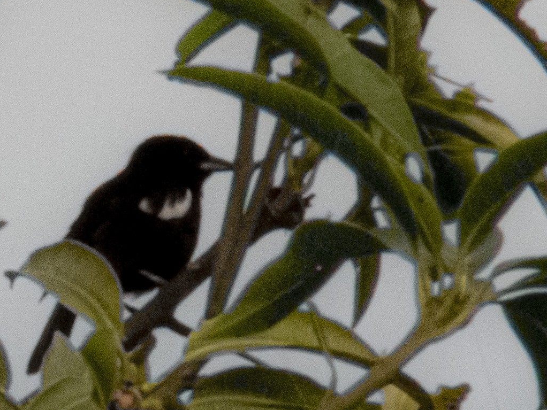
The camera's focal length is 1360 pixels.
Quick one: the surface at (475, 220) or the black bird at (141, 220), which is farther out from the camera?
The black bird at (141, 220)
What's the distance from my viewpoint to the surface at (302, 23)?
About 33.6cm
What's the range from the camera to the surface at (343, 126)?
About 33.0cm
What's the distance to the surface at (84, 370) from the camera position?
About 32.4cm
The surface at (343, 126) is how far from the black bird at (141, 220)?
About 26.5cm
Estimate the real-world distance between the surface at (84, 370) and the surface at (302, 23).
About 10.0cm
